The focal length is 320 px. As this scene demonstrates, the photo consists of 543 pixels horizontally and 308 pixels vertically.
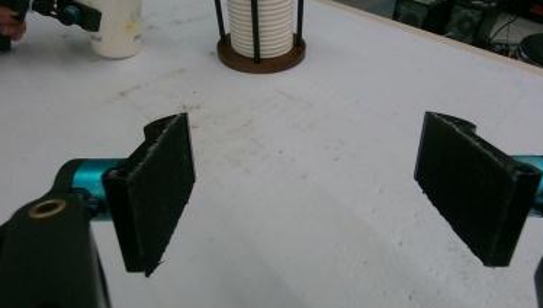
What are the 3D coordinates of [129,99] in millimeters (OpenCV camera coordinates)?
(-140, -54, 314)

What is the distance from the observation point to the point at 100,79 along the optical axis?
1.124 ft

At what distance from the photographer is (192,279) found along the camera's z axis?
0.592 ft

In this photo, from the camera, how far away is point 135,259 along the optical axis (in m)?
0.08

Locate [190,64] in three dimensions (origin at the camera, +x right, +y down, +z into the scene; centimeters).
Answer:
(-9.3, -10.3, 36.6)

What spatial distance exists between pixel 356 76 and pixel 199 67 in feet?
0.58

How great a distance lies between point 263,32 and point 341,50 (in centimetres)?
11.5

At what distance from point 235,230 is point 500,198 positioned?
0.16m

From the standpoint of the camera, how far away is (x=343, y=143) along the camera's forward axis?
0.867 feet

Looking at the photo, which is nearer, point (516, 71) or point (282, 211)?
point (282, 211)

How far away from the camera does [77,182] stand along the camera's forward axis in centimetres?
8.2

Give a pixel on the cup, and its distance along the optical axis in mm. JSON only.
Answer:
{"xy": [113, 19], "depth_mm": 345}

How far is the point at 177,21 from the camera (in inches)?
18.30

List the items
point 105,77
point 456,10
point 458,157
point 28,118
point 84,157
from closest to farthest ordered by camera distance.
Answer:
1. point 458,157
2. point 84,157
3. point 28,118
4. point 105,77
5. point 456,10

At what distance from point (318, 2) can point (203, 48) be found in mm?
244

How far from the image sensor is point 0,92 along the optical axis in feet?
1.07

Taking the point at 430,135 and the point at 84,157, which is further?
the point at 84,157

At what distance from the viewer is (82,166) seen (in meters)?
0.09
